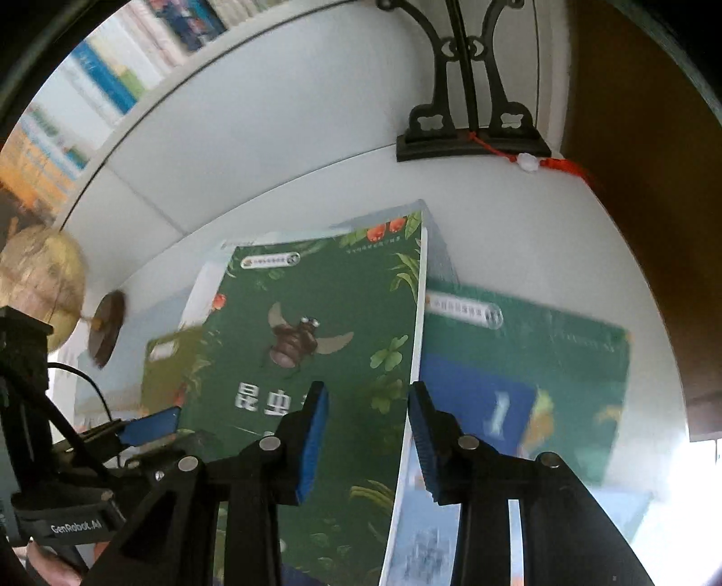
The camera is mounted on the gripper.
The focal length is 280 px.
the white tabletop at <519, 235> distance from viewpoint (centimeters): 17
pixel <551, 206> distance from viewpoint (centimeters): 17
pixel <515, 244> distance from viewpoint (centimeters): 17
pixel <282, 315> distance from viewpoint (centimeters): 17
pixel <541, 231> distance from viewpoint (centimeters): 17
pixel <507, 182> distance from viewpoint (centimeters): 19
